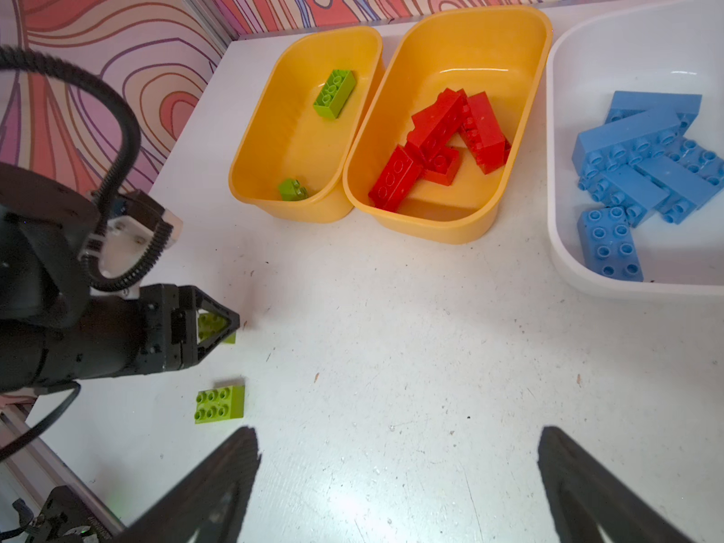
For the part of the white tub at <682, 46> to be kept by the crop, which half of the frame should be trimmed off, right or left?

left

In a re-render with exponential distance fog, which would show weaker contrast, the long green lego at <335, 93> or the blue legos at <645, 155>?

the long green lego

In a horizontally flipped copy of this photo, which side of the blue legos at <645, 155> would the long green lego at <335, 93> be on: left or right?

right

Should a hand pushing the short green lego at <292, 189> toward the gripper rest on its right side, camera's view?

no

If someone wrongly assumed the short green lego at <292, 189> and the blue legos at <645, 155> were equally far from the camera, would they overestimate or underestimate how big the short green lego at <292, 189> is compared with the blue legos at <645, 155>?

underestimate

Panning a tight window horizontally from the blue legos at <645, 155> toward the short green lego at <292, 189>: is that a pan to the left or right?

left

